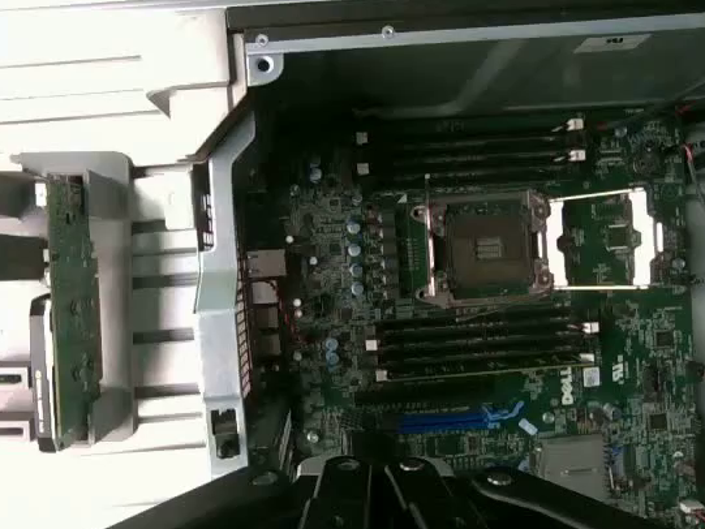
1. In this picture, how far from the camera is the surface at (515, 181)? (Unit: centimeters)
35.6 cm
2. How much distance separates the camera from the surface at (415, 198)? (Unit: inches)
13.9 in
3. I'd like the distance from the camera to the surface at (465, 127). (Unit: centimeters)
35.3 cm
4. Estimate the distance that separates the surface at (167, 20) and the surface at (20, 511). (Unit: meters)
0.363 m
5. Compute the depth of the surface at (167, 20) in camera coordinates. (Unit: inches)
7.9 in
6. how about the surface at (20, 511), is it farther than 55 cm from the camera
no
